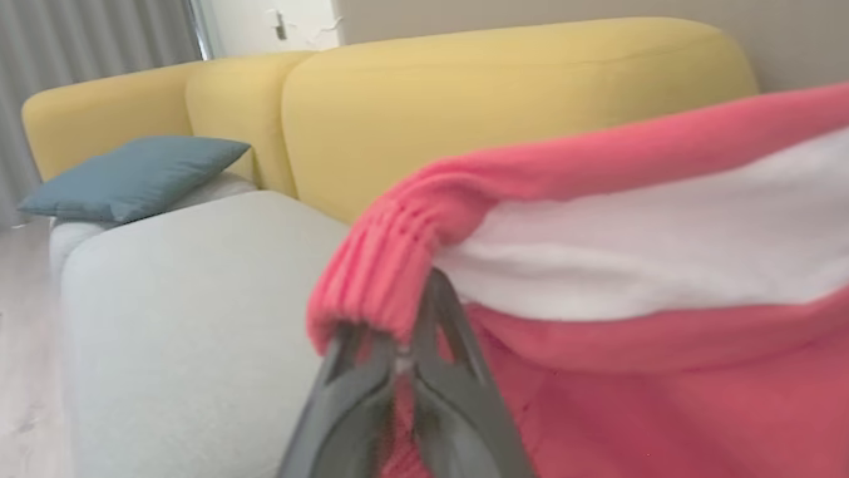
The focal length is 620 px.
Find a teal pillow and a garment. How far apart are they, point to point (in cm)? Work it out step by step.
Teal pillow: at (126, 185), depth ≈ 158.0 cm
Garment: at (727, 264), depth ≈ 11.4 cm
Gap in the image plane ≈ 78.3 cm
Depth gap = 158.0 − 11.4 = 146.6 cm
Distance = √(gap in the image plane² + depth gap²) = √(78.3² + 146.6²) = 166.2 cm
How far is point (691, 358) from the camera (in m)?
0.117
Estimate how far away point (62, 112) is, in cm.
252.4
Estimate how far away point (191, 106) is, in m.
2.564
